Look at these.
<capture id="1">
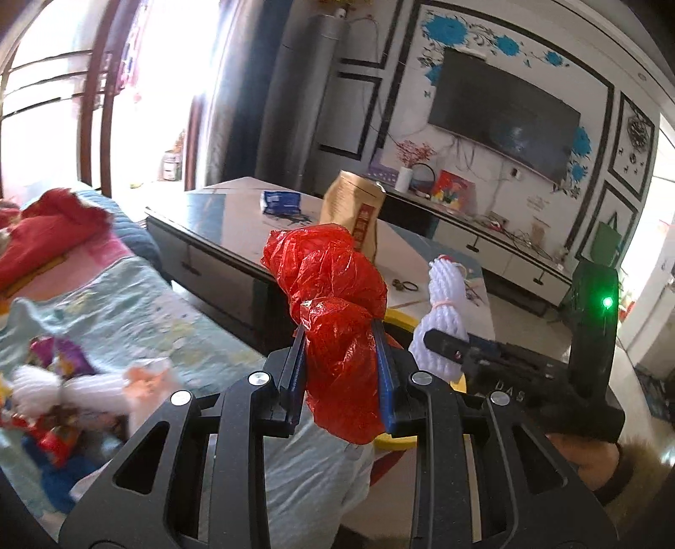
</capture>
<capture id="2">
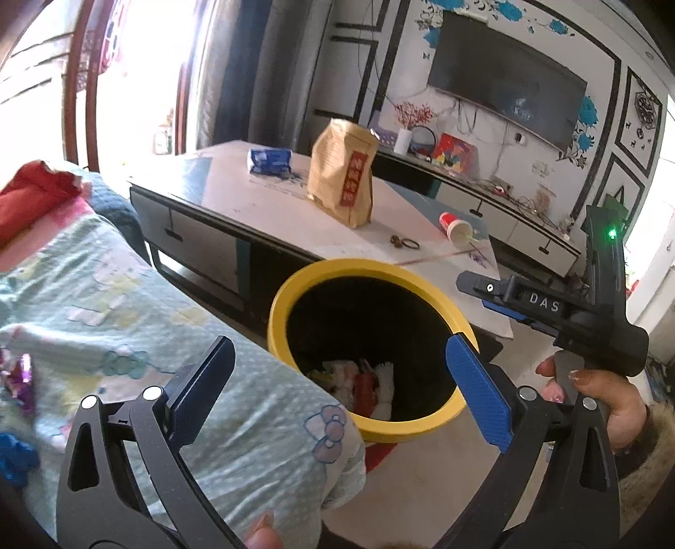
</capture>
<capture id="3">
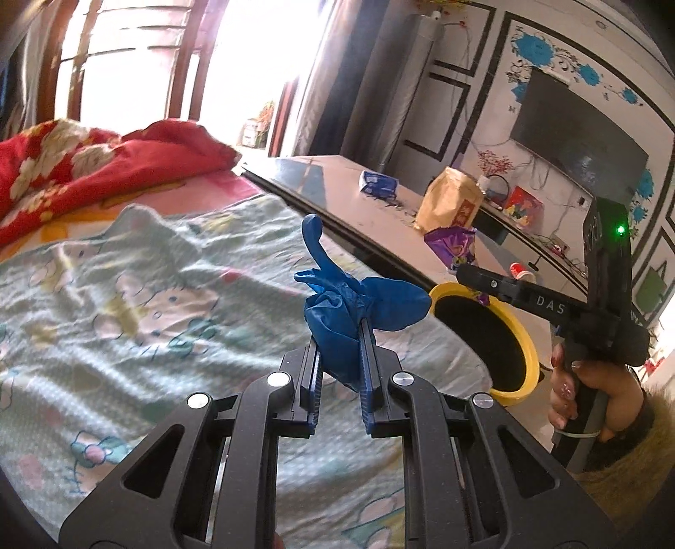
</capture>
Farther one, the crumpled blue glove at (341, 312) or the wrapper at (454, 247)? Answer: The wrapper
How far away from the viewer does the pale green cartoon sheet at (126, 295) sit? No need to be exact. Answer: Roughly 0.2m
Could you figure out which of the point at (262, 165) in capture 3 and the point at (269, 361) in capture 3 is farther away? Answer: The point at (262, 165) in capture 3
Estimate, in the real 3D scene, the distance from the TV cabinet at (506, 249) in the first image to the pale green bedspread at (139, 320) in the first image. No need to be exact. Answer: Roughly 2.0m
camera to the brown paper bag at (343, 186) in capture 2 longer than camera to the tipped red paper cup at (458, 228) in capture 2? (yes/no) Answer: No
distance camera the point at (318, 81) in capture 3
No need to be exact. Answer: Roughly 1.4m
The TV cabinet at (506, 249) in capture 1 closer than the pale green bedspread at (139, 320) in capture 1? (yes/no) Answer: No
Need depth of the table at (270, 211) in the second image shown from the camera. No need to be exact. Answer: Roughly 0.6m
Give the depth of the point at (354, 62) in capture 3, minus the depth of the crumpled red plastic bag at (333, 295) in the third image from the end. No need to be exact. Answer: 1.3m
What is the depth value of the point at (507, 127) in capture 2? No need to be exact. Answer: Roughly 1.5m
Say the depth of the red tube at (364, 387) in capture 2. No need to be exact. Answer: Roughly 0.4m
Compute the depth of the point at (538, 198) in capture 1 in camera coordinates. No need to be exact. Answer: Roughly 1.6m
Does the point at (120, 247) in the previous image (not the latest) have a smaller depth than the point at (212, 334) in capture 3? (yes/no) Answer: No
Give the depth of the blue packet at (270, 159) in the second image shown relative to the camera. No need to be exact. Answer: Roughly 0.9m
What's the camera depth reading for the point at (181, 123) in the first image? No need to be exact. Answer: Roughly 2.0m
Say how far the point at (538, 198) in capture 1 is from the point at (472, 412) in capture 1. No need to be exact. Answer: Roughly 2.4m
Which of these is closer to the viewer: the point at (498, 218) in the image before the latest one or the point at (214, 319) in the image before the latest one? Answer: The point at (214, 319) in the image before the latest one
